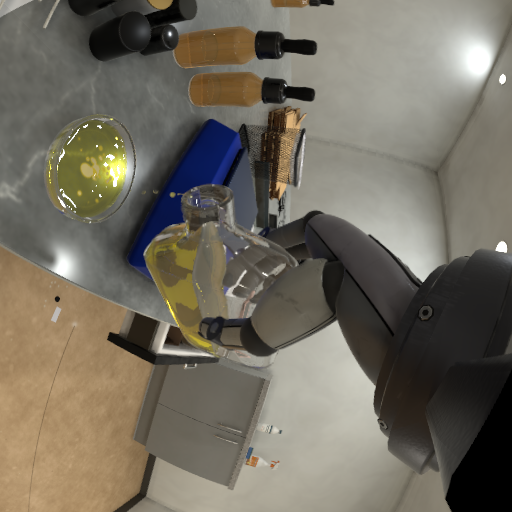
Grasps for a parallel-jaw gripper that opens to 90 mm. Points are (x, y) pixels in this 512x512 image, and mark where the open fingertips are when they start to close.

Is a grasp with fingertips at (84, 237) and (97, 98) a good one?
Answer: Yes

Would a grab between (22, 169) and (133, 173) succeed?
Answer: Yes

